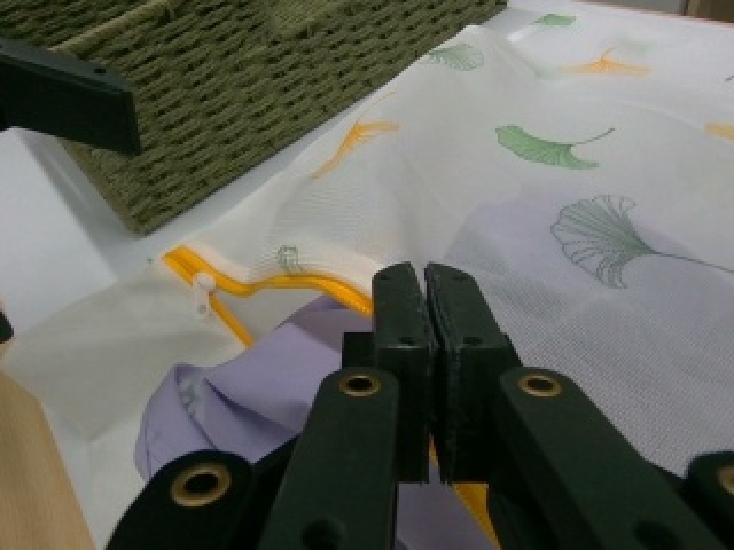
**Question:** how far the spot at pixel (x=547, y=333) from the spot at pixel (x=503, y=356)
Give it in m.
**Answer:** 0.147

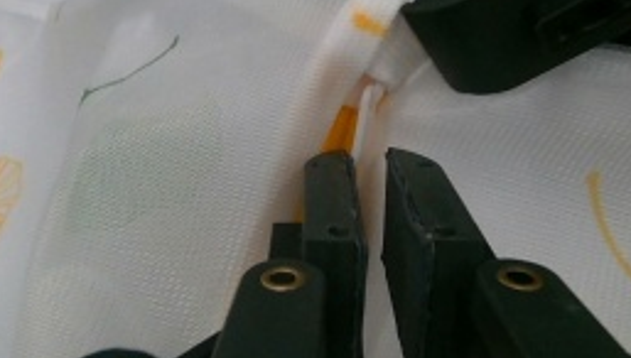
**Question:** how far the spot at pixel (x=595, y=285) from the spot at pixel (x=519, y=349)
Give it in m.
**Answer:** 0.099

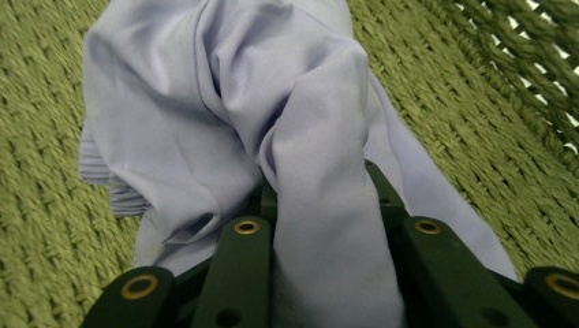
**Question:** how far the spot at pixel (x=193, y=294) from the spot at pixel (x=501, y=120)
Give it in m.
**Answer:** 0.145

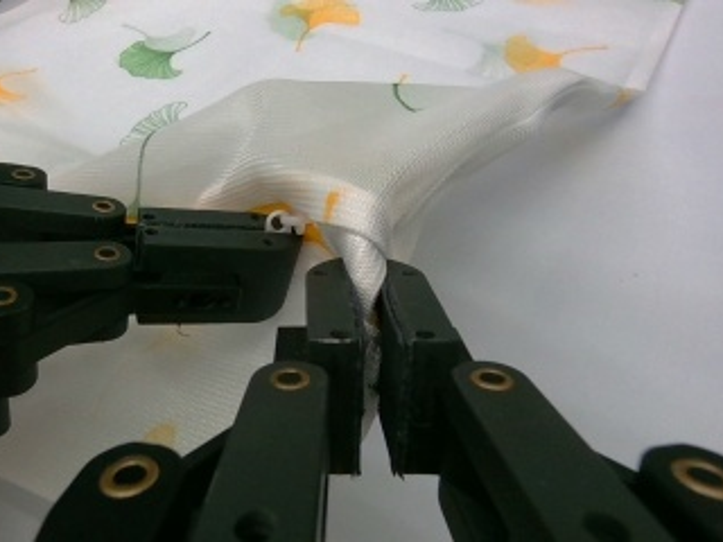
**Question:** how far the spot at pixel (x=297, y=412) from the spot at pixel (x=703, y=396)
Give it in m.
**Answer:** 0.166

